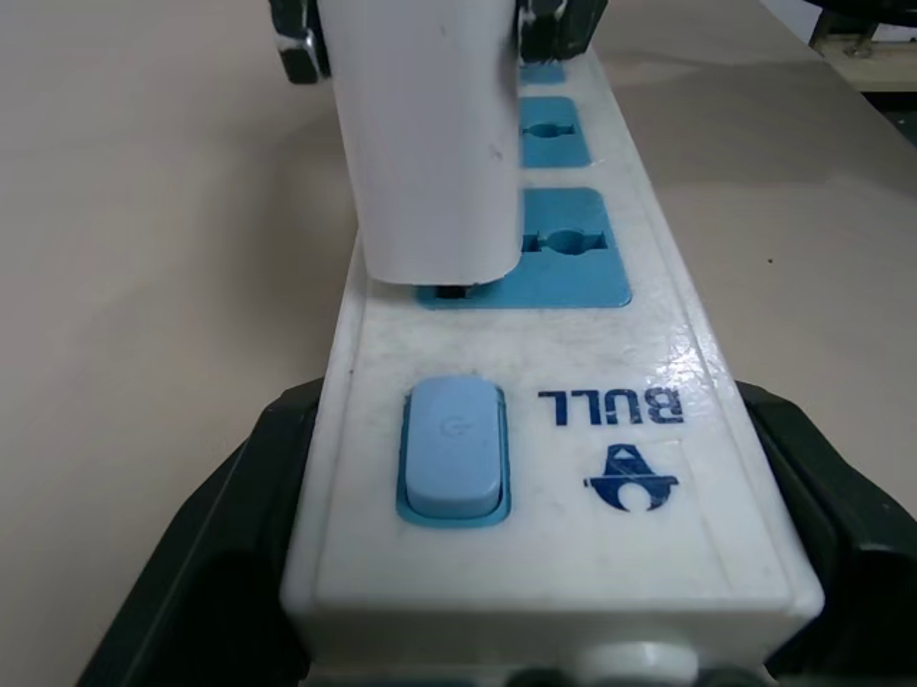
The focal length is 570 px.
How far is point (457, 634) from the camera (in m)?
0.059
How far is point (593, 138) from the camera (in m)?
0.117
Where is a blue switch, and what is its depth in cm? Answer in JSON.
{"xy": [453, 485], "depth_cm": 6.1}
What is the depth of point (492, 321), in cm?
8.0
